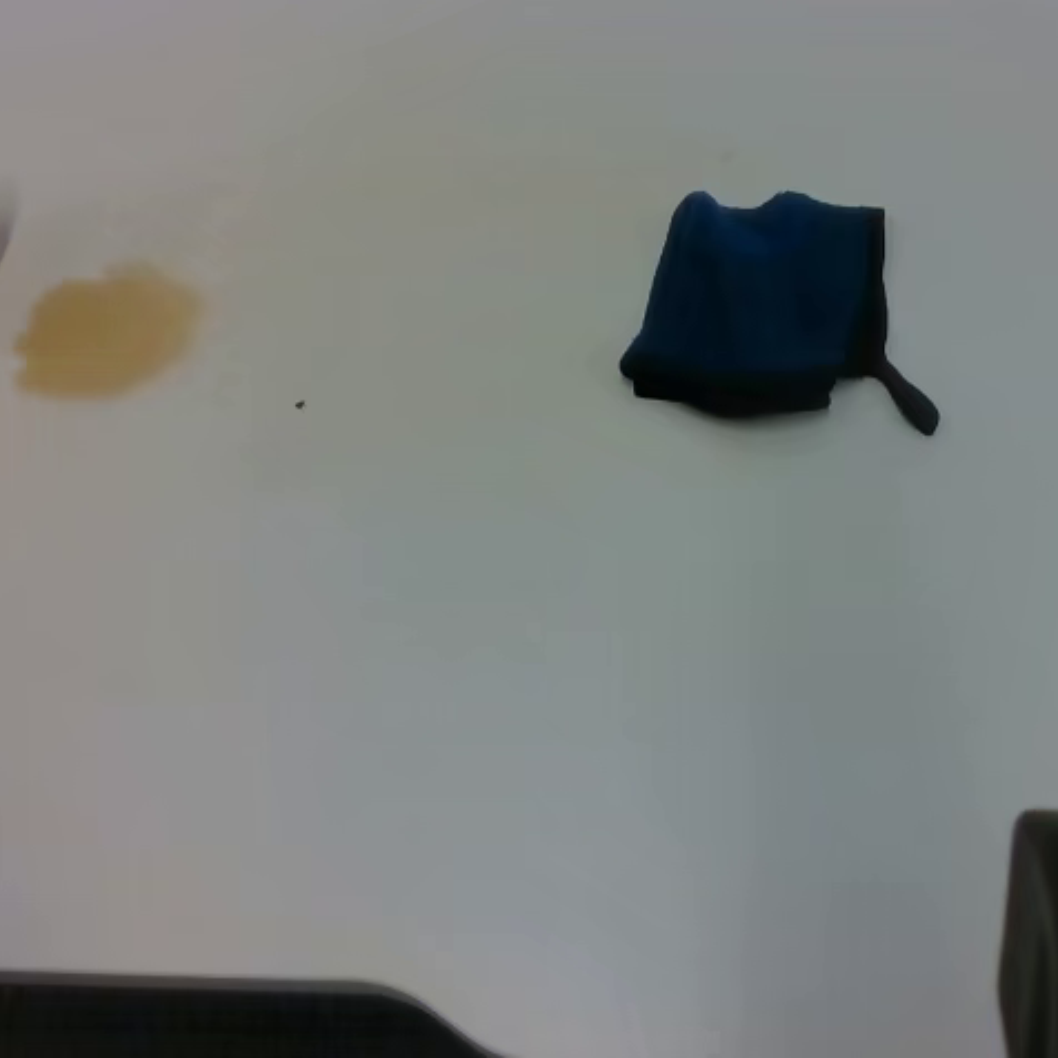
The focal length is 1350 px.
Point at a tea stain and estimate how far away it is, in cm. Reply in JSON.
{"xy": [101, 336], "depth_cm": 60.9}
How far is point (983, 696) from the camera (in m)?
0.513
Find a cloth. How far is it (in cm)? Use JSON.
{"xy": [767, 307], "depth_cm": 59.9}
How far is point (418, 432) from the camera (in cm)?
58.0
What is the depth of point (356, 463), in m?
0.571
